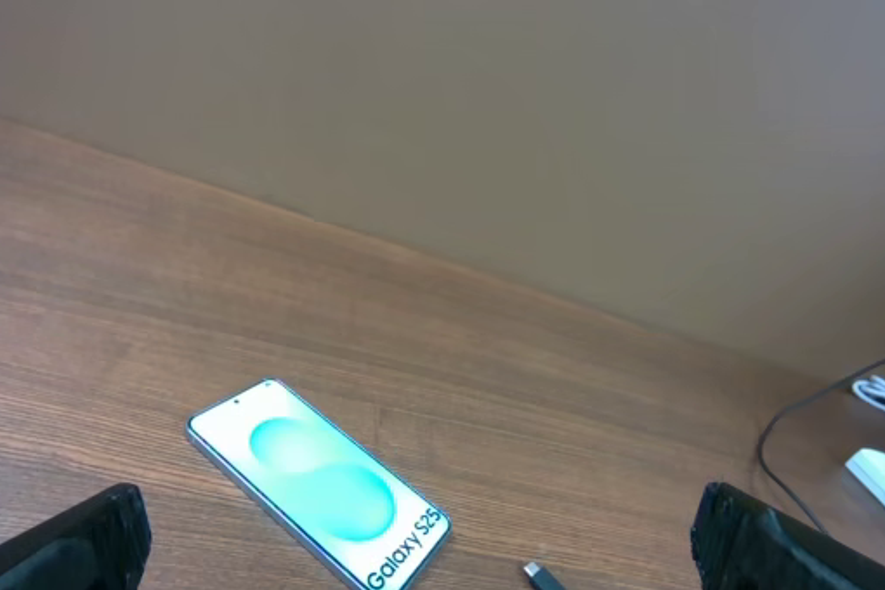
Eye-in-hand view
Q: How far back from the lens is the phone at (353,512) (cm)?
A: 30.2 cm
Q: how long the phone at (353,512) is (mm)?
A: 148 mm
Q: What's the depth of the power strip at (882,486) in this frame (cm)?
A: 55.0 cm
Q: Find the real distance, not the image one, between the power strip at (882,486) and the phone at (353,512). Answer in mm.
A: 553 mm
